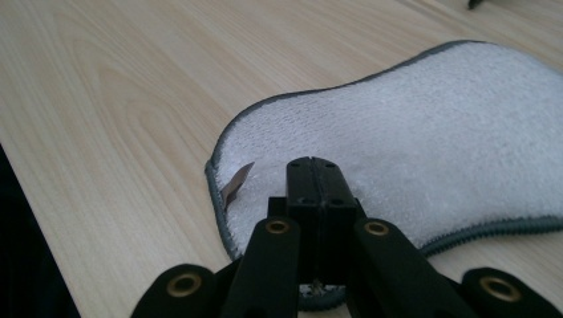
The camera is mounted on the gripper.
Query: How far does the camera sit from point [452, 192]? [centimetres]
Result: 12.6 cm
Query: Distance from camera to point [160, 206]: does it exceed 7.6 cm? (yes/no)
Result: yes
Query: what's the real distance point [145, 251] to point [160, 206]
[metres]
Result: 0.021 m
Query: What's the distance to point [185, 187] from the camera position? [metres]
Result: 0.140 m
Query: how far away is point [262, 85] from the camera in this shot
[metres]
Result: 0.164 m
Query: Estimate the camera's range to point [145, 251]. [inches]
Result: 5.0 in
